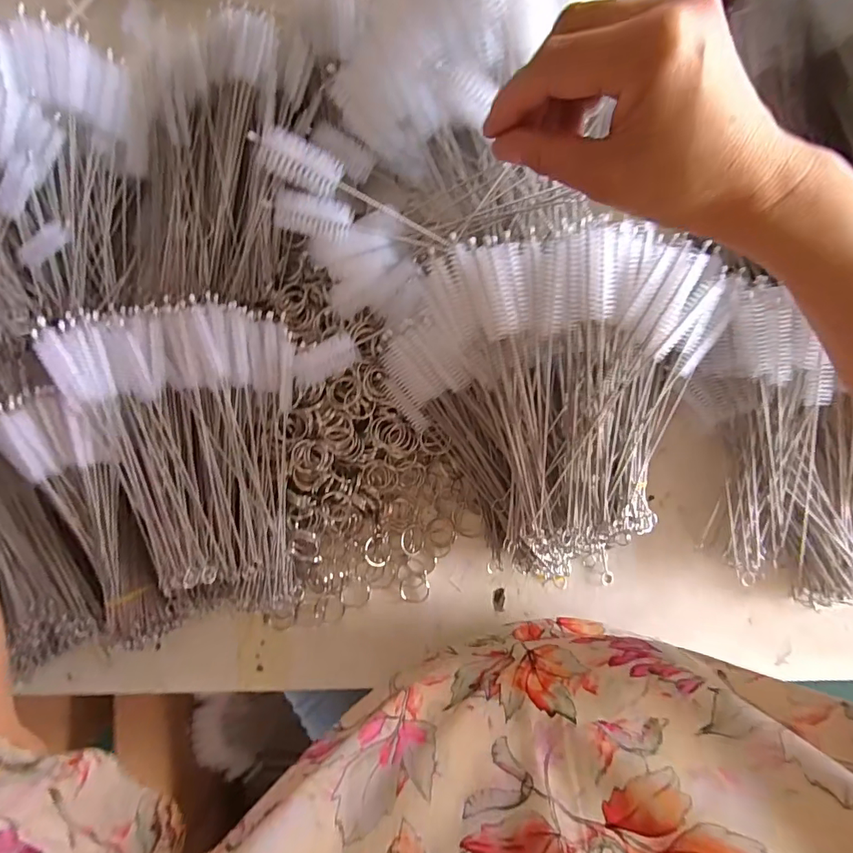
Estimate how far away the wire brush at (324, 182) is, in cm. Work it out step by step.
Opposite edges: (251, 141), (444, 239)
Actual span parallel to the image plane ≈ 14.0 cm
Span in the image = √((444 - 251)² + (239 - 141)²) = 216 px
Focal length ≈ 450 px
Depth = focal length × actual span / span in the image = 450 × 14.0 / 216 = 29.2 cm
